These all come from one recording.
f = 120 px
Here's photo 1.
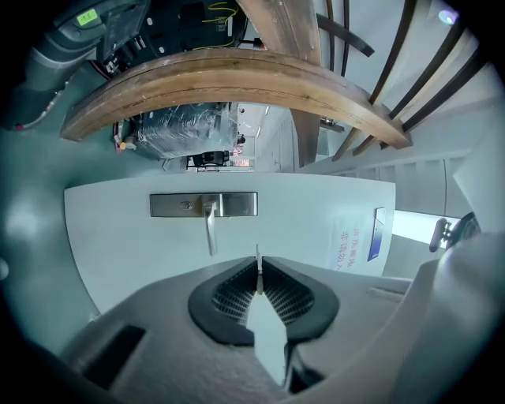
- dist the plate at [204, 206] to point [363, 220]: 0.646 m
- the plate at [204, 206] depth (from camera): 0.319 m
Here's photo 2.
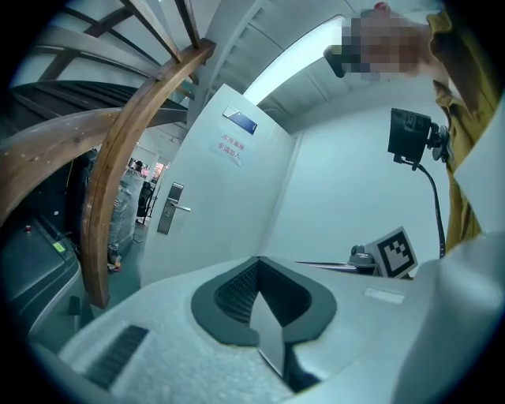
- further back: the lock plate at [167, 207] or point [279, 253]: point [279, 253]
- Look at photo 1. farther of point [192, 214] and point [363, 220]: point [363, 220]
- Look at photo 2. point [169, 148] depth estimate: 3.054 m
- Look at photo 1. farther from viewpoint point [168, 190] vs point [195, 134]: point [195, 134]
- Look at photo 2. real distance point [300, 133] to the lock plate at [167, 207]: 1.354 m
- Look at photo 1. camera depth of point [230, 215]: 0.337 m
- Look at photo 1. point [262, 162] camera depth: 3.913 m
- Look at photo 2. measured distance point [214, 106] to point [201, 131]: 0.231 m
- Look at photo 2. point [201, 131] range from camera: 0.694 m
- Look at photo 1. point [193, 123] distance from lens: 0.733 m
